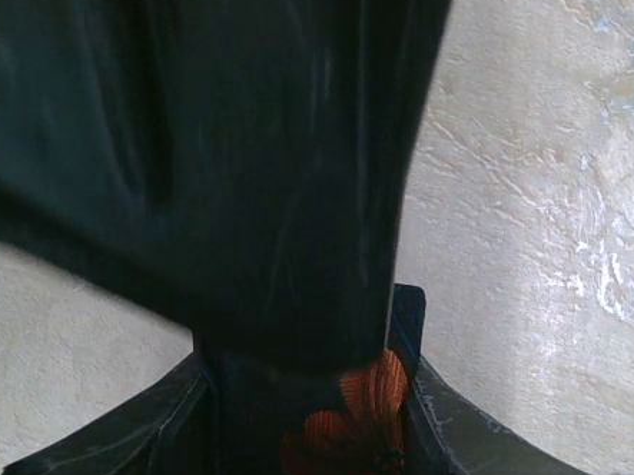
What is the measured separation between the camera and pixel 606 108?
163mm

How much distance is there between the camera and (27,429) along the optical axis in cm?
15.6

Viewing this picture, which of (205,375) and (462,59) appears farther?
(462,59)

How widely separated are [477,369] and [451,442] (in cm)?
7.6

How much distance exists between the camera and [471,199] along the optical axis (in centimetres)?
16.1

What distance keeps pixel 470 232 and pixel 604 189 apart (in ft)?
0.124

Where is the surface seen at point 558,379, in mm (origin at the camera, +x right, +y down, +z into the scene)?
(61, 36, 154)

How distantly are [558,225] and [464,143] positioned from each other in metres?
0.033

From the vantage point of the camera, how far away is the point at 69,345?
0.158 meters

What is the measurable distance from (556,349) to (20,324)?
0.447 ft

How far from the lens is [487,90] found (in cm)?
16.4

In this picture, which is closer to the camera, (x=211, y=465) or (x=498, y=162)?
(x=211, y=465)

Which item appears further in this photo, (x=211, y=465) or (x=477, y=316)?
(x=477, y=316)

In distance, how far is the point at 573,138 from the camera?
0.531ft

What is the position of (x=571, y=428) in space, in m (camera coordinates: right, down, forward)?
(0.064, 0.048, 0.152)

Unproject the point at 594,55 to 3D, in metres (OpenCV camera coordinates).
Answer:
(0.076, -0.050, 0.165)

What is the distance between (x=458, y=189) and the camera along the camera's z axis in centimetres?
16.1

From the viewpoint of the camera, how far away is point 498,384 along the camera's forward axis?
15.4 centimetres

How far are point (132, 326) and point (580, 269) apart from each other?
0.116 meters

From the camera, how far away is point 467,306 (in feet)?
0.514
